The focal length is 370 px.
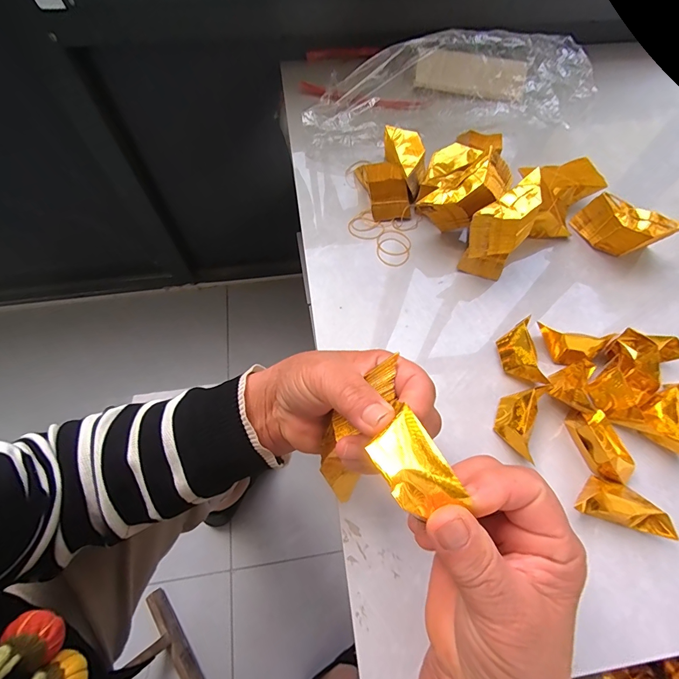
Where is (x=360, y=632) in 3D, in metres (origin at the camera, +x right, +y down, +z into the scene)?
(0.015, 0.209, 0.261)

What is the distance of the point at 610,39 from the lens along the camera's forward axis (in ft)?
2.07

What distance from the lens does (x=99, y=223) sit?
2.929 feet

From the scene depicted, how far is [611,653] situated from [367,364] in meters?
0.27

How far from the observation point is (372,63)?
0.46 metres

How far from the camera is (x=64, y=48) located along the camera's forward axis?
49.4cm

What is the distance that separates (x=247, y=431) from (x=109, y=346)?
0.95 m

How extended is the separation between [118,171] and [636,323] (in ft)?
3.01

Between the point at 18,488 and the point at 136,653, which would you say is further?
the point at 136,653

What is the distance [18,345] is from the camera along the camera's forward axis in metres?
0.96

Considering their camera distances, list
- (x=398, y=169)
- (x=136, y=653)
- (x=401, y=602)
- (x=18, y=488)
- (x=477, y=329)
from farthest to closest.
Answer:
(x=136, y=653)
(x=398, y=169)
(x=477, y=329)
(x=401, y=602)
(x=18, y=488)

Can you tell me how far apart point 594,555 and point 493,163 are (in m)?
0.36

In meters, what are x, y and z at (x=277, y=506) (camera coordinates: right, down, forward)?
(-0.131, 0.351, 0.770)

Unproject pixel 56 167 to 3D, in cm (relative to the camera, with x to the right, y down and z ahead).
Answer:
(-55.8, -33.9, 72.3)

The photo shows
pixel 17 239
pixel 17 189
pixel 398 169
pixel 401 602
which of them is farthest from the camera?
pixel 17 239

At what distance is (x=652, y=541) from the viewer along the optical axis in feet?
0.95

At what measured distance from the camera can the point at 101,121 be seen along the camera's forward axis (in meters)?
0.63

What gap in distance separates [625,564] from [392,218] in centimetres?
38.6

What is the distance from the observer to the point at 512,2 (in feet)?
1.88

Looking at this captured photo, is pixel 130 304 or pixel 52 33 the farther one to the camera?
pixel 130 304

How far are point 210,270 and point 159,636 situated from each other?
2.670 feet

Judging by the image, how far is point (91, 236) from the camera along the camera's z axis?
92.0 centimetres
